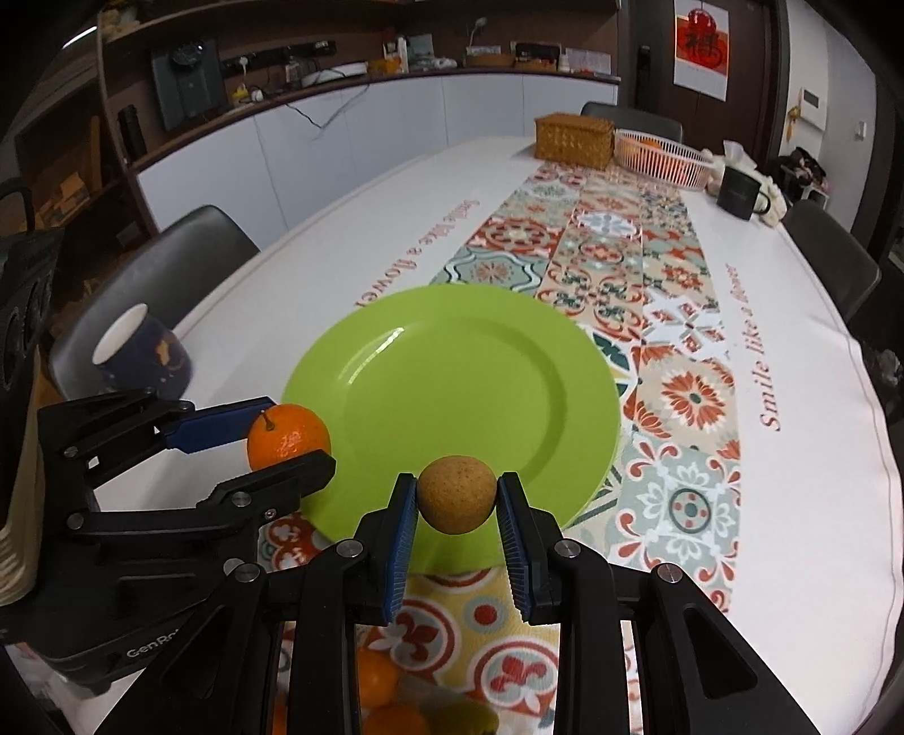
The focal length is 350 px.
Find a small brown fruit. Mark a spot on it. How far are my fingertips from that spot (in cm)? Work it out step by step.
Where the fingertips would meet: at (460, 485), depth ≈ 12.9 cm
Small brown fruit: at (456, 488), depth ≈ 10.5 cm
Forward = object depth - fingertip depth = 10.5 - 12.9 = -2.4 cm
Right of the fingertips ≈ -0.1 cm
Down from the fingertips ≈ -0.6 cm
Total distance = √(forward² + right² + down²) = √((-2.4)² + (-0.1)² + (-0.6)²) = 2.5 cm
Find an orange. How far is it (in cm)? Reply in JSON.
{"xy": [283, 432], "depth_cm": 13.7}
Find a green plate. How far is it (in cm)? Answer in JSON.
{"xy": [428, 374], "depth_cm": 24.4}
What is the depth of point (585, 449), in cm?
18.5
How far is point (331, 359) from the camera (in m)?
0.244
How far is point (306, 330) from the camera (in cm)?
29.7
